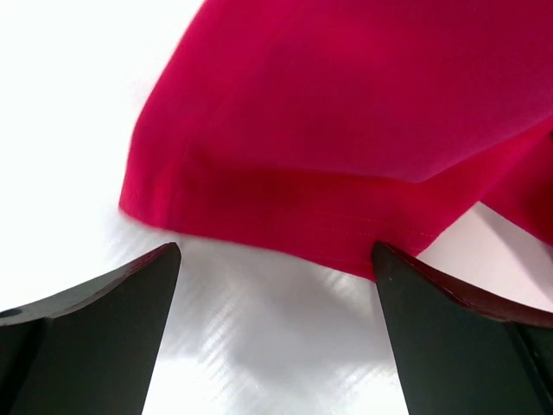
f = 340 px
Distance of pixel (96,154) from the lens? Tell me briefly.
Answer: About 6.3 inches.
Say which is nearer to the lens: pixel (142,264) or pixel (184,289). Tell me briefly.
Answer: Should be pixel (142,264).
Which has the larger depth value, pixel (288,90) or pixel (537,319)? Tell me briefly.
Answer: My answer is pixel (288,90).
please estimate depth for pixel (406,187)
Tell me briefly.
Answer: I'd say 5.7 inches.
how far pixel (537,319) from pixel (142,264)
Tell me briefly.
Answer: Approximately 4.4 inches.
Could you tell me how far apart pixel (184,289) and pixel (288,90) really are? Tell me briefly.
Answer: Just about 3.9 inches.
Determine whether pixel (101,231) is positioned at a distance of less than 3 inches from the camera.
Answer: no
